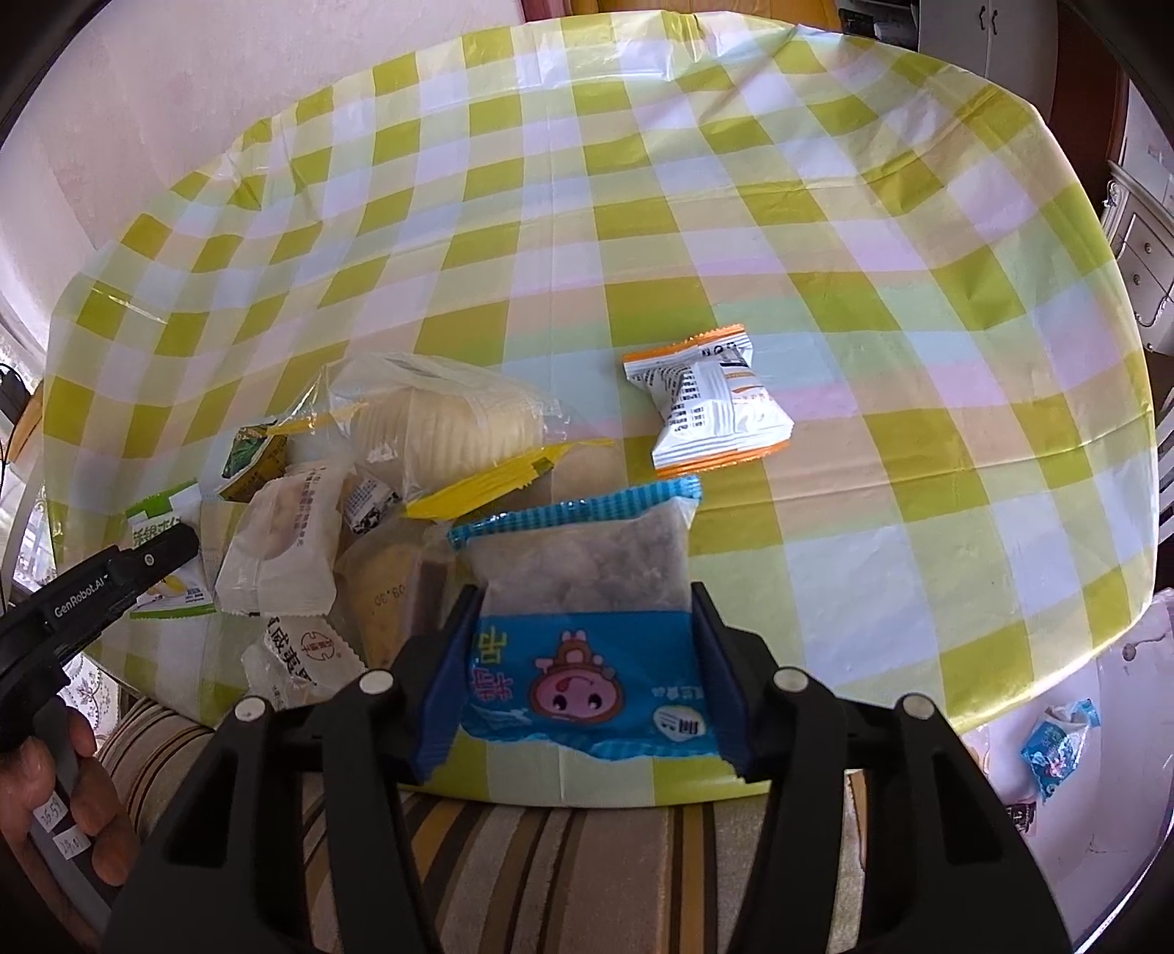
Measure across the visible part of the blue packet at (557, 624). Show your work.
Real span ≈ 5.1 cm
Edges: (477, 630), (691, 616)
Apparent span = sqrt((691 - 477)^2 + (630 - 616)^2) = 214 px
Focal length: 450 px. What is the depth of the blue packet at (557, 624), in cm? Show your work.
Depth = focal length * real span / apparent span = 450 * 5.1 / 214 = 10.7 cm
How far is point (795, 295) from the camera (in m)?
0.224
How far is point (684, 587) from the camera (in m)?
0.108
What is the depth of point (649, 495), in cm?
12.9
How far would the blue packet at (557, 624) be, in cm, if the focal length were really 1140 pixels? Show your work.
Depth = focal length * real span / apparent span = 1140 * 5.1 / 214 = 27.2 cm
